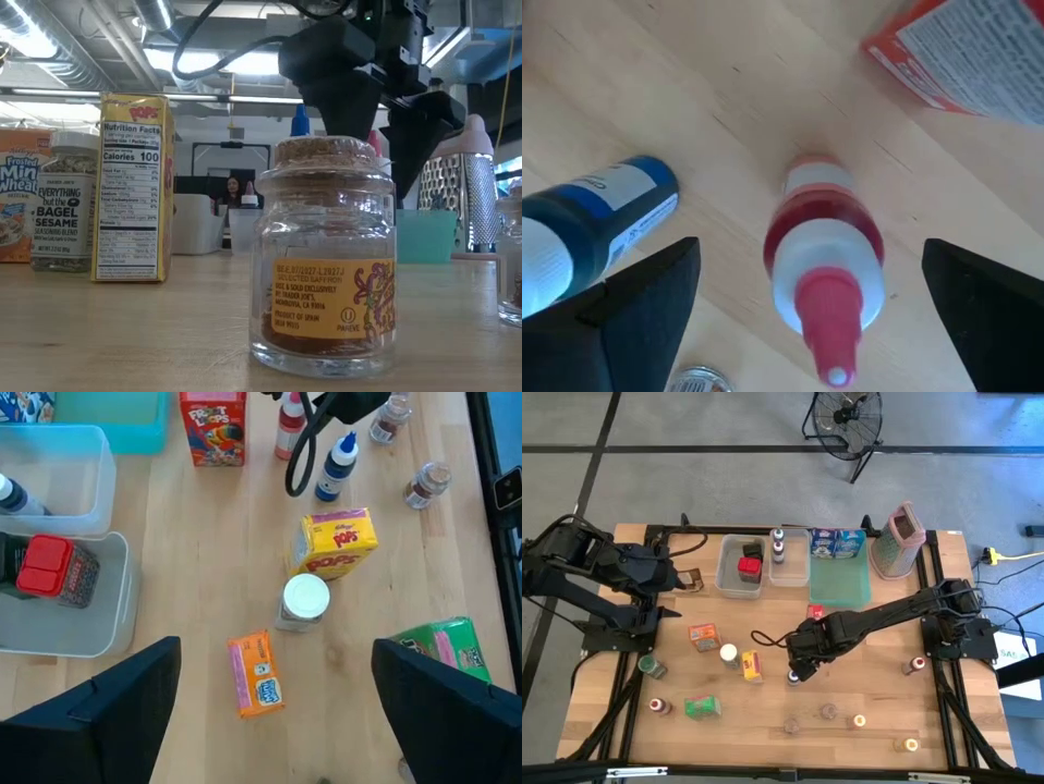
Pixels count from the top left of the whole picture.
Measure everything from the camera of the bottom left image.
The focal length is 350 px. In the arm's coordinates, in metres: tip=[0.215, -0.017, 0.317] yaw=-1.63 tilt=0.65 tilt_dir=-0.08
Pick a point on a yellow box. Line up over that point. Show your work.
Yellow box: at (336, 541)
Spot straight below the gripper: (251, 683)
Offset right in the picture ≈ 0.083 m
Offset up in the picture ≈ 0.131 m
Picture right, in the arm's axes = (cos(yaw), sin(yaw)) = (cos(-1.63), sin(-1.63)) = (-0.059, -0.998)
Picture up, in the arm's axes = (-sin(yaw), cos(yaw)) = (0.998, -0.059)
Move = offset right × picture right + offset up × picture up = 0.083 × (-0.059, -0.998) + 0.131 × (0.998, -0.059) = (0.126, -0.091) m
Target = tip + move = (0.215, -0.017) + (0.126, -0.091) = (0.341, -0.108) m
Length of the move = √(0.126² + (-0.091)²) = 0.155 m
Lined up before moving (within 0.02 m)? 0.155 ≥ 0.02, so no
